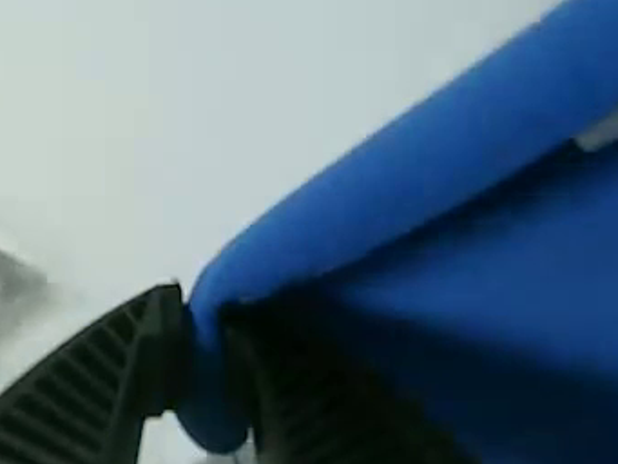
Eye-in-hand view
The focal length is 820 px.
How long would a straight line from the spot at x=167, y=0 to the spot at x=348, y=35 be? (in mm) Somewhere around 94 mm.
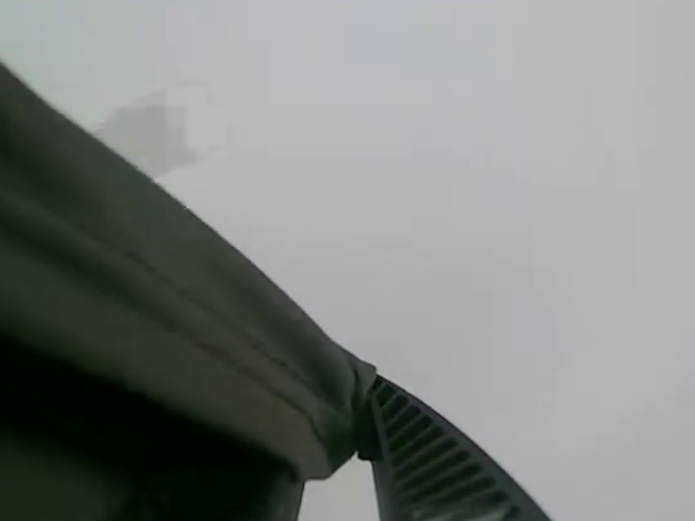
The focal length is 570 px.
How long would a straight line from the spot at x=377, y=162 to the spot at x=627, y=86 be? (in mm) Somewhere around 136 mm.
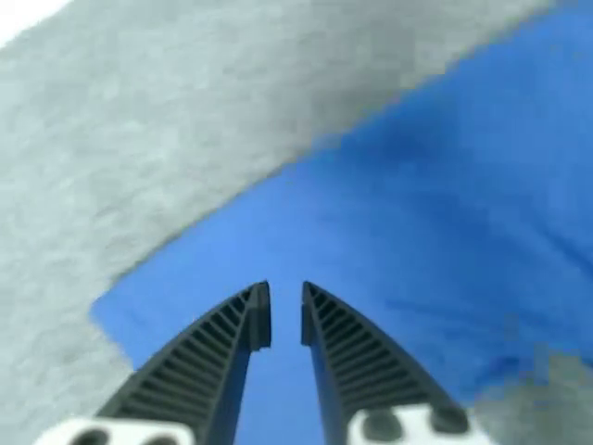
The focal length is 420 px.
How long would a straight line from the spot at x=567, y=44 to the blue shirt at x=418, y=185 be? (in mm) Somewhere around 96 mm.
